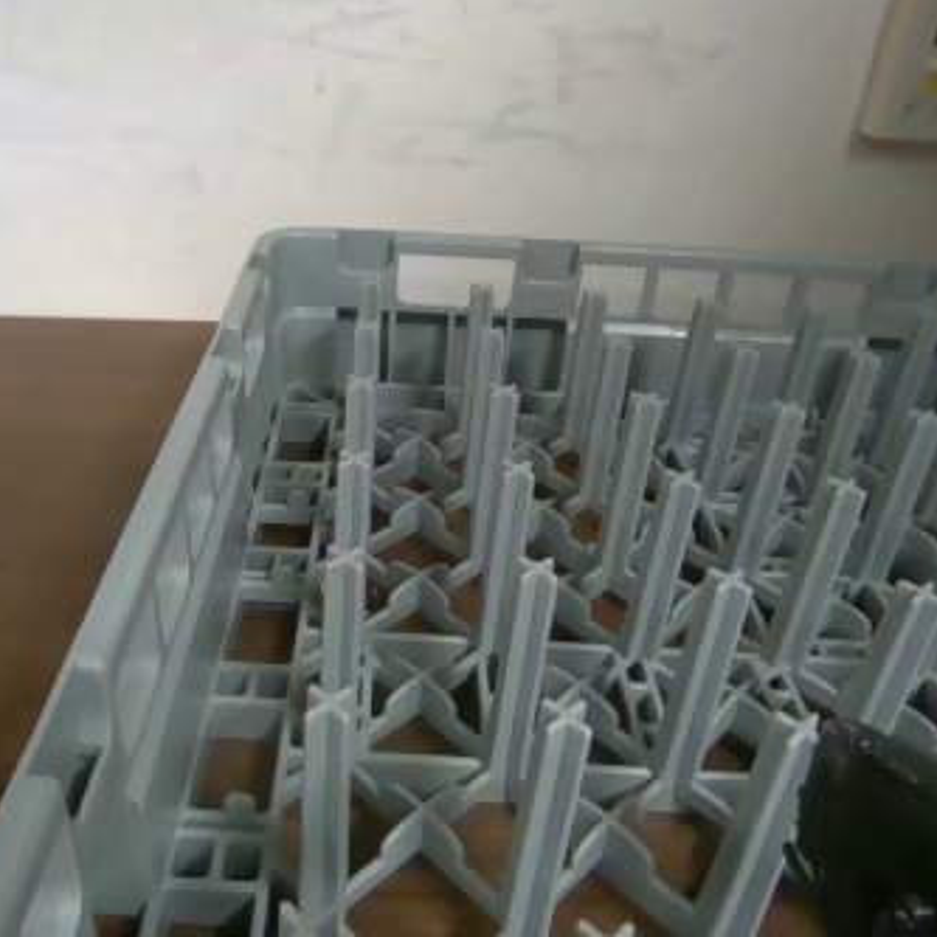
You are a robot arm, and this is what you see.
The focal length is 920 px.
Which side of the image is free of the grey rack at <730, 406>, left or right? left
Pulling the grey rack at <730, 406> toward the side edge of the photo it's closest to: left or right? right
